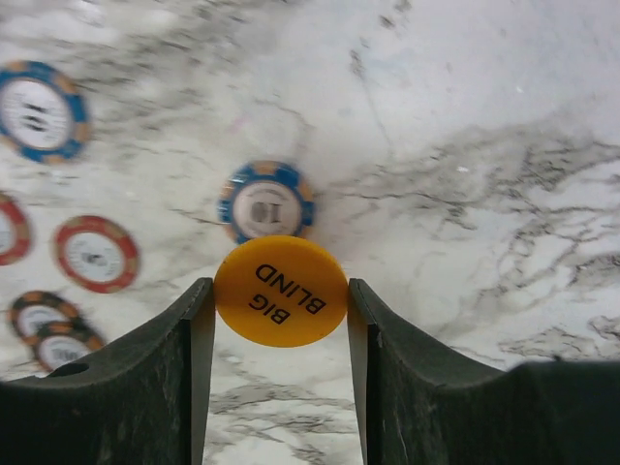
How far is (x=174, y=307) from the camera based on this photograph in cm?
11.3

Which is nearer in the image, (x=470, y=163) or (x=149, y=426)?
(x=149, y=426)

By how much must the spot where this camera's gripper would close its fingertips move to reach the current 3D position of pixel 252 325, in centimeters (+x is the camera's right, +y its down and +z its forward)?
(-1.3, 1.4, 0.5)

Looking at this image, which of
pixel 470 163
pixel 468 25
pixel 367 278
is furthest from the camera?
pixel 367 278

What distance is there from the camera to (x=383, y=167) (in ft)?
0.554

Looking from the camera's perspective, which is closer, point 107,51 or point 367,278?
point 107,51

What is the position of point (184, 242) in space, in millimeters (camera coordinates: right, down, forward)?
(-57, 5, 188)

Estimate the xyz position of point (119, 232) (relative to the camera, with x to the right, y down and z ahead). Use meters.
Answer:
(-0.086, 0.000, 0.186)

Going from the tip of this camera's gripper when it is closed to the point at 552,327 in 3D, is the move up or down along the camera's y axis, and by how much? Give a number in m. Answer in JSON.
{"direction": "down", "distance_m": 0.025}

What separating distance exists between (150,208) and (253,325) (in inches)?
2.82

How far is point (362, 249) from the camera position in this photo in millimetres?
185

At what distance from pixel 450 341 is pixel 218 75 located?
159 mm

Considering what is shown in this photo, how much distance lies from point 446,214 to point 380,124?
0.047m

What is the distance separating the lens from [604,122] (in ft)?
0.517

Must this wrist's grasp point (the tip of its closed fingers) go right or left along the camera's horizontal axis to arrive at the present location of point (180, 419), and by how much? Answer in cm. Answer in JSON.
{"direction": "left", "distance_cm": 2.0}

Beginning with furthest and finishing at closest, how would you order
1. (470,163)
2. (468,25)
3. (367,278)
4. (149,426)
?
(367,278)
(470,163)
(468,25)
(149,426)

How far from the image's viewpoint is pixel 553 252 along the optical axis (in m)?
0.182

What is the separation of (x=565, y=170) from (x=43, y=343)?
0.256m

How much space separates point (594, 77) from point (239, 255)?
0.141 meters

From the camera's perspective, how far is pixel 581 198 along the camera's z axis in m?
0.171

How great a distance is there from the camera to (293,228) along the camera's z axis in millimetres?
176

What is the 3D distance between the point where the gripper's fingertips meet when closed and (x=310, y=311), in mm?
12

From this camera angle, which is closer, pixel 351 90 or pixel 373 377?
pixel 373 377

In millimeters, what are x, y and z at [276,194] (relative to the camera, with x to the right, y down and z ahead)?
(-14, -16, 172)

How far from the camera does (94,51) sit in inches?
6.09

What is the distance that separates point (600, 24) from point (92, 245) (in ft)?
0.714

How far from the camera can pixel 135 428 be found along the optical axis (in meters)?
0.067
